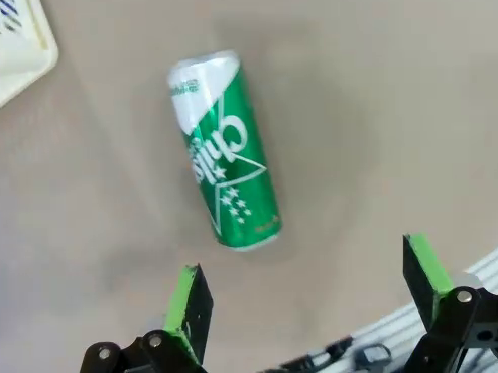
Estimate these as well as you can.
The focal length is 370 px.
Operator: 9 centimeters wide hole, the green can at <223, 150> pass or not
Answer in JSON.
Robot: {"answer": true}
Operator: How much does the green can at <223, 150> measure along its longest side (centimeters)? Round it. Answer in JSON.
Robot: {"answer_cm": 13}
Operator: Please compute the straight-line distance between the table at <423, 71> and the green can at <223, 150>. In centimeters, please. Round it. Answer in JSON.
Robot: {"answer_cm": 18}
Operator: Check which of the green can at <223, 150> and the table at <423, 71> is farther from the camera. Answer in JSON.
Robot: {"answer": "table"}
